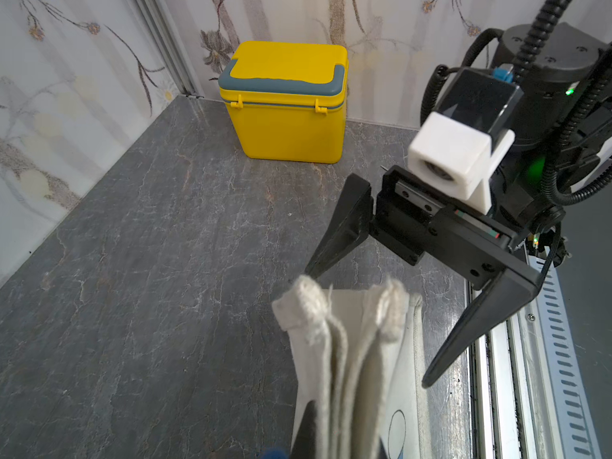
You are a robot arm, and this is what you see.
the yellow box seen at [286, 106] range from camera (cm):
44
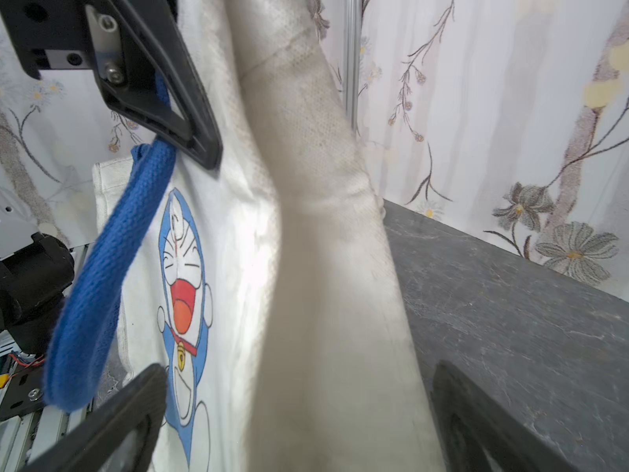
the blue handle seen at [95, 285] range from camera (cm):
10
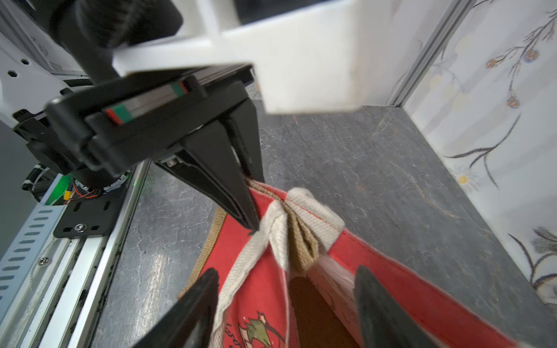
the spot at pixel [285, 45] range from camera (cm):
4
